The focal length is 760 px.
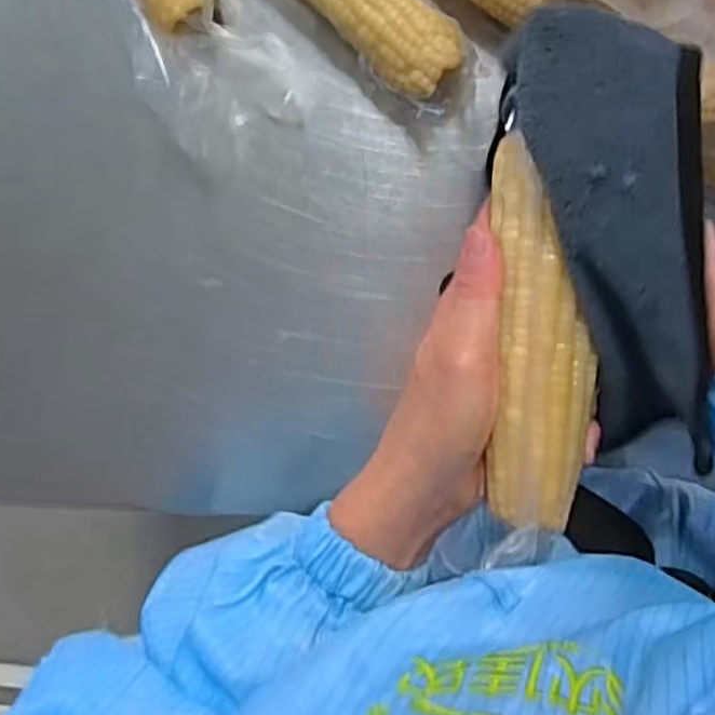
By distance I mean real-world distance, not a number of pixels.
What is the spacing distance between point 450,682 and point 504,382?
0.365 feet

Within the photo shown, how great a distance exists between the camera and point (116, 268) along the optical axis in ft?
1.594

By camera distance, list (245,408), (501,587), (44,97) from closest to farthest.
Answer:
1. (501,587)
2. (44,97)
3. (245,408)

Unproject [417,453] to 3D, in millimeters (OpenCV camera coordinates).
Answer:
(27, 38, 324)

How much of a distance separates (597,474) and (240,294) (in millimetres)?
244

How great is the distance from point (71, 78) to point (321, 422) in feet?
0.858

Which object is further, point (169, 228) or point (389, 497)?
point (169, 228)

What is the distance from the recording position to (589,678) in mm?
256

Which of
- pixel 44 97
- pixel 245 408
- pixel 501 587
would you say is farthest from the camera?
pixel 245 408

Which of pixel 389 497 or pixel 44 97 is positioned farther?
pixel 44 97

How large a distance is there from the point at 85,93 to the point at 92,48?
0.027 metres

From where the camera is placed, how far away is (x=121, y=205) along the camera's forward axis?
474 mm

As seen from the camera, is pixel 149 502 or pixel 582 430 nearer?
pixel 582 430

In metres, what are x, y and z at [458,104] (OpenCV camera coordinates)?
(0.062, -0.156, 0.443)

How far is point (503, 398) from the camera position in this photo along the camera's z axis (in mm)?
317

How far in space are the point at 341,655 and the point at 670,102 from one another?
0.756 ft

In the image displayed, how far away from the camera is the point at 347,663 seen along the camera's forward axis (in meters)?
0.278

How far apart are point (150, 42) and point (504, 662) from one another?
1.140 feet

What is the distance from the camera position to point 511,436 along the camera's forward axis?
316 millimetres

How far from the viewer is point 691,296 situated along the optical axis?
0.873ft

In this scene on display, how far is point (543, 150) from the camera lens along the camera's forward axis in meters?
0.285

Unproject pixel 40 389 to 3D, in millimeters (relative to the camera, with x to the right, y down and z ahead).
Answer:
(-186, 14, 503)

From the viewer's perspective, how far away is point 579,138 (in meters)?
0.276
